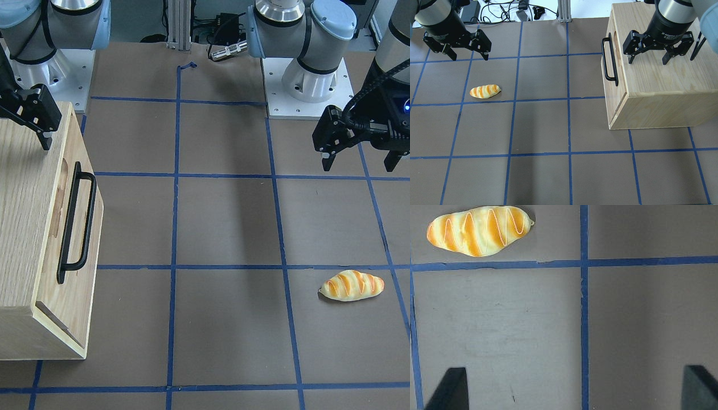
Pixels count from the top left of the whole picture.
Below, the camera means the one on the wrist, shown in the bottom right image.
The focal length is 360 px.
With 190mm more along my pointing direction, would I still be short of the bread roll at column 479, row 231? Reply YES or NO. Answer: YES
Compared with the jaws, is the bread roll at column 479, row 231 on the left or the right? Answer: My answer: left.
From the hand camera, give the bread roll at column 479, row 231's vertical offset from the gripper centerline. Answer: Offset is 48mm up.
